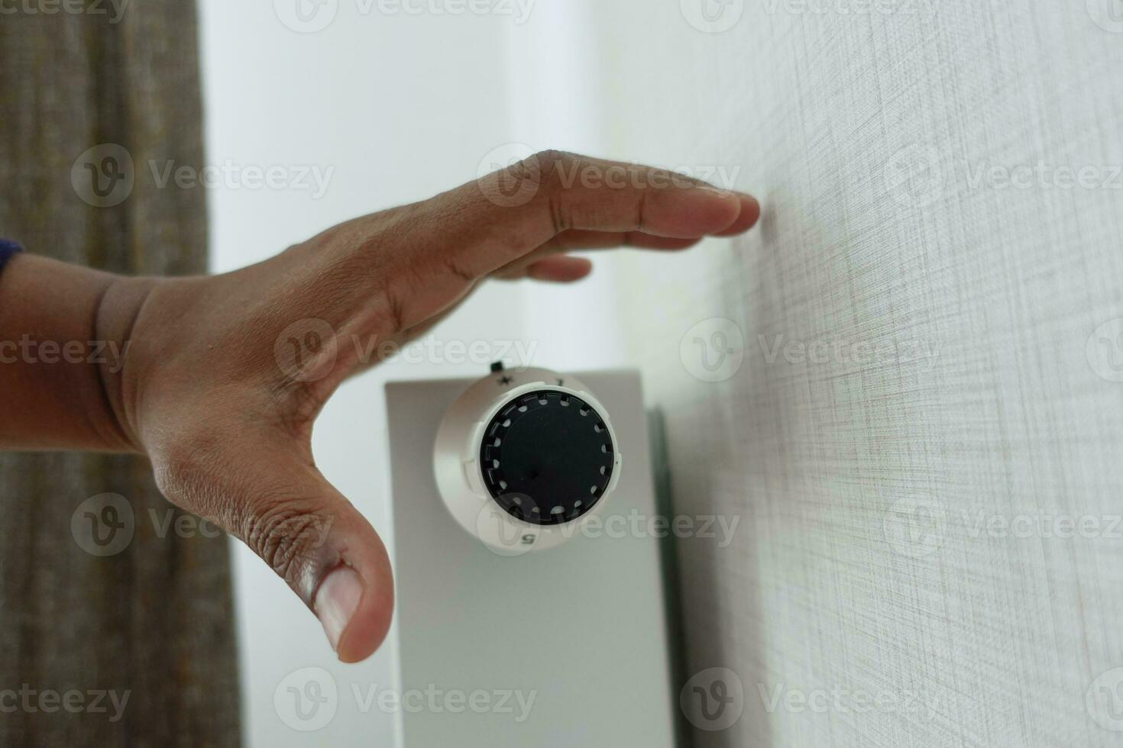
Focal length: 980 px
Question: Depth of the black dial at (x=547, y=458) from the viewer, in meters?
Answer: about 0.276m

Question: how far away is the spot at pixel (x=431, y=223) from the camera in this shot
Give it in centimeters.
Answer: about 31.9cm

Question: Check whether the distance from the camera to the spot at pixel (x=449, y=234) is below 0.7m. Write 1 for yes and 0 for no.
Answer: 1

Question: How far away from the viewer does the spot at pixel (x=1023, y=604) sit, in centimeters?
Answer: about 18.6cm

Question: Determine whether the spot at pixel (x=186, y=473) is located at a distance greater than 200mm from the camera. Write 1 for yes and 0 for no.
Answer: 1

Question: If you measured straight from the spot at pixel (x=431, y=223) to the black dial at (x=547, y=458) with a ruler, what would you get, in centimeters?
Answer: about 9.3cm

